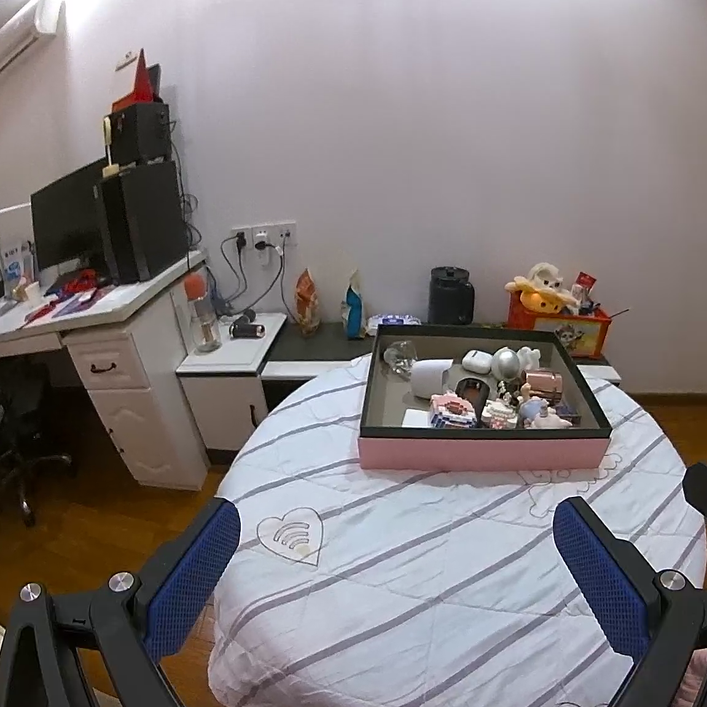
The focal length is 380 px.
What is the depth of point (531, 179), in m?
1.08
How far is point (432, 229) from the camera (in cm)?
120.8
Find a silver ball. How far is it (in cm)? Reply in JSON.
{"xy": [506, 365], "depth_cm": 51.1}
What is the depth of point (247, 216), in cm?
117.1
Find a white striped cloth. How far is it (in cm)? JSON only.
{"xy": [414, 612], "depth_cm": 27.1}
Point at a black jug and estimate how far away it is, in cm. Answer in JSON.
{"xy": [451, 293], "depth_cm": 118.3}
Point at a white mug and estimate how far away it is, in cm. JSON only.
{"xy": [427, 379], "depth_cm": 47.7}
